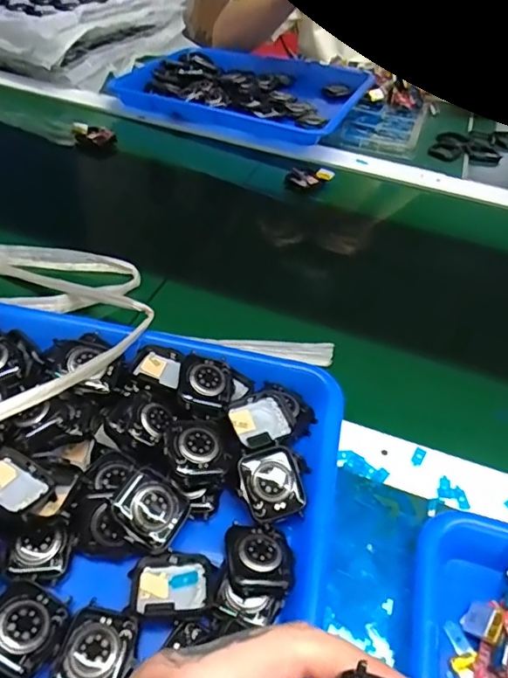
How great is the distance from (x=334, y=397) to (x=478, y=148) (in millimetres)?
540

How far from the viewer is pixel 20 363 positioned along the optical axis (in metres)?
0.367

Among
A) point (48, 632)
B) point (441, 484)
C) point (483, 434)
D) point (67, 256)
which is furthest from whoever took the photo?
point (67, 256)

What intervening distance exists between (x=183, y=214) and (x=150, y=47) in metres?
1.514

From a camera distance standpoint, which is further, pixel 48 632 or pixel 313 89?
pixel 313 89

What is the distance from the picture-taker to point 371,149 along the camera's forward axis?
69.8cm

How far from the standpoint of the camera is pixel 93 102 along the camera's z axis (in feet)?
2.468

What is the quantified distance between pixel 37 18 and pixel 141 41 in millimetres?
184

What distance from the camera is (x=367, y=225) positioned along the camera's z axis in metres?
0.931

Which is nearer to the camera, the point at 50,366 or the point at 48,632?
the point at 48,632

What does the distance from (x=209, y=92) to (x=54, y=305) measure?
43.9 centimetres

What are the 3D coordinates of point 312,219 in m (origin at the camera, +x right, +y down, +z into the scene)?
(0.101, -0.207, 0.926)

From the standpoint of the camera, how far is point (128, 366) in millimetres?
373

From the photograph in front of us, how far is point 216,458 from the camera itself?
0.330 m

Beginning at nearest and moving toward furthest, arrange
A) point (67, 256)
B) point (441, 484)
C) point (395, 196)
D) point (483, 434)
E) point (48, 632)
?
point (48, 632) < point (441, 484) < point (483, 434) < point (67, 256) < point (395, 196)

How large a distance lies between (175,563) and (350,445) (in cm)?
14.5

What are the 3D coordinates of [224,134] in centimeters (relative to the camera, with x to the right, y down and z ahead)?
(-3.9, -27.5, 71.7)

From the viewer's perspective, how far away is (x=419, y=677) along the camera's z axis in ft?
0.858

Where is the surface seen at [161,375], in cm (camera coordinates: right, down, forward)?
(-6.6, 2.6, 38.0)

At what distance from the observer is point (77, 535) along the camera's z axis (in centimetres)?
30.9

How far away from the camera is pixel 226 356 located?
389 mm

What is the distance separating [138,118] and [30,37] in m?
0.177

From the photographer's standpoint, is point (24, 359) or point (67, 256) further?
point (67, 256)
